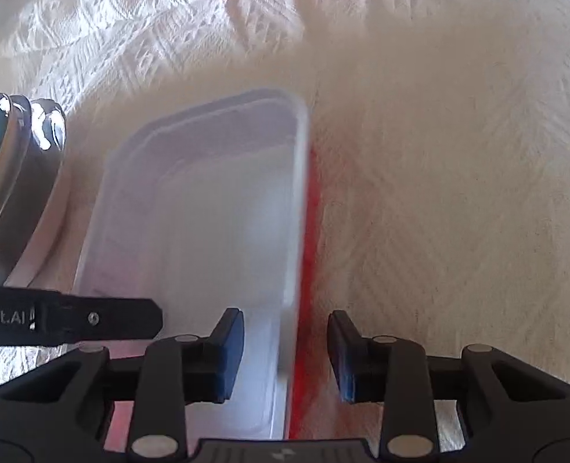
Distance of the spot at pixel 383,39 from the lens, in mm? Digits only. 232
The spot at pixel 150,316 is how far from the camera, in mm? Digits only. 159
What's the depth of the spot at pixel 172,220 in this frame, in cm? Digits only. 18.7
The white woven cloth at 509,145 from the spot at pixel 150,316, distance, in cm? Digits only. 17.1
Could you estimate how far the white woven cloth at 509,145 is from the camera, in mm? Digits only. 176
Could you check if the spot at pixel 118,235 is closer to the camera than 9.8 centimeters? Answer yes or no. No.
